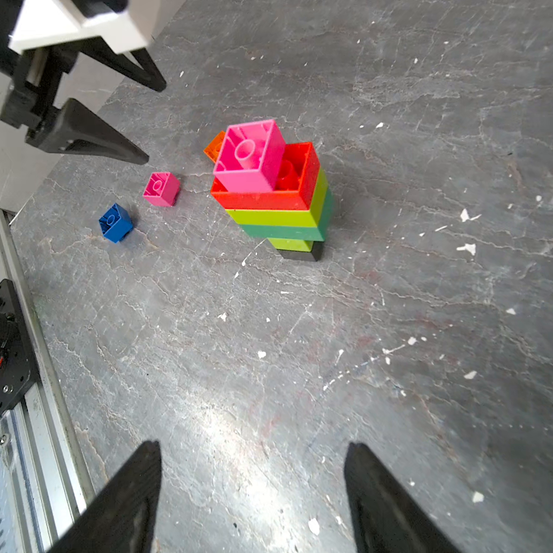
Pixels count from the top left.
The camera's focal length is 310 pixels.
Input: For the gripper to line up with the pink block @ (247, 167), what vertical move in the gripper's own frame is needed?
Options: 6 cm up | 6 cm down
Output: 6 cm up
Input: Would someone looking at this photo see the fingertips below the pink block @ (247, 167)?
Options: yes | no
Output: yes
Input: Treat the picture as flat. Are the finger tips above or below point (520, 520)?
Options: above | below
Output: above
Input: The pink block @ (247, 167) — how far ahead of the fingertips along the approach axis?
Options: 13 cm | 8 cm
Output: 13 cm
